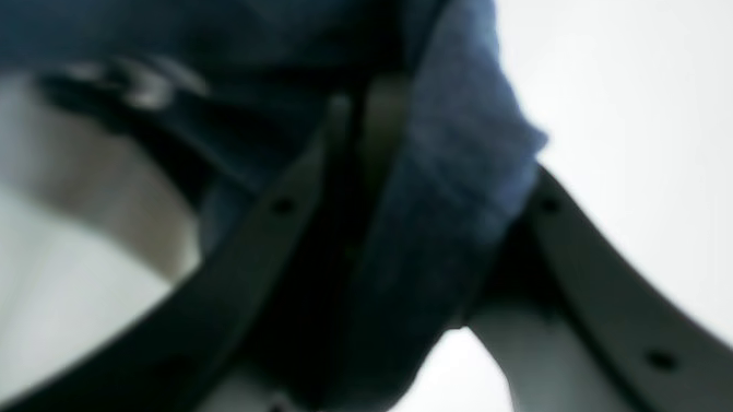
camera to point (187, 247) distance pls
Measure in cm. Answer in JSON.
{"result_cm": 23}
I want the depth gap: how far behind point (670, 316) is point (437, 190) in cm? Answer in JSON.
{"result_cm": 2}
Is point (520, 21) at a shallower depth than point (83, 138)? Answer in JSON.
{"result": false}
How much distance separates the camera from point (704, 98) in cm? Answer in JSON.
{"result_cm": 33}
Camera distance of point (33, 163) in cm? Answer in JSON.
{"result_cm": 21}
